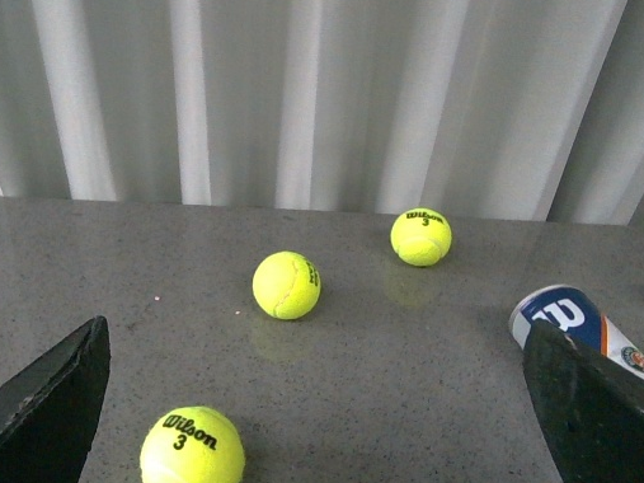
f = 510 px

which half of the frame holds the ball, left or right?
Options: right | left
left
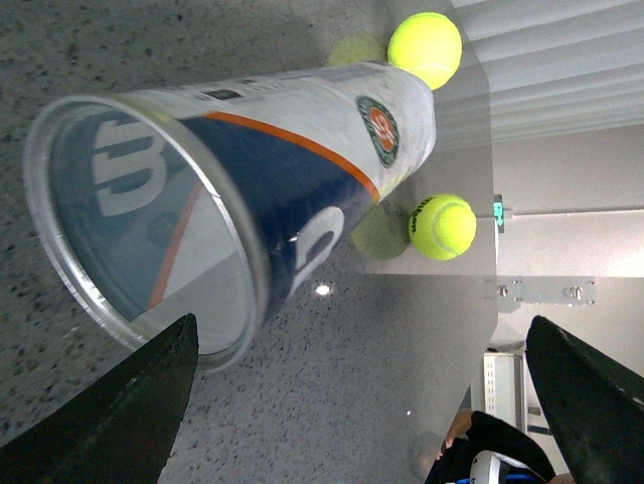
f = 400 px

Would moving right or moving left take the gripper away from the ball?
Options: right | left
left
